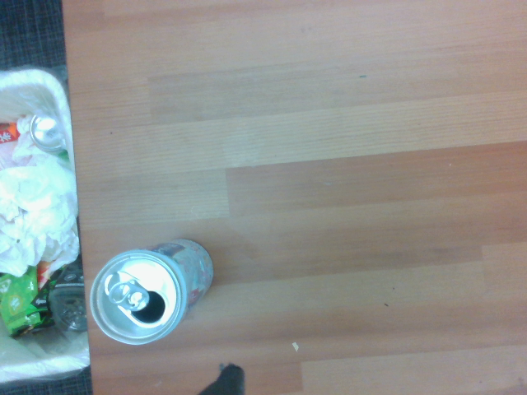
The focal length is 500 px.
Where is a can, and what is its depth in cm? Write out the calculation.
Pixel: (145, 290)
Edges: (142, 249), (163, 336)
Apparent size = √((163 − 142)² + (336 − 249)²) = 89 px
Physical size ≈ 5.4 cm
Depth = focal length × physical size ÷ apparent size = 500 × 5.4 ÷ 89 = 30.3 cm
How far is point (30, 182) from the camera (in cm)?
63.9
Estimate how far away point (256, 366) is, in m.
0.442
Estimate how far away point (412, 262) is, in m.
0.441
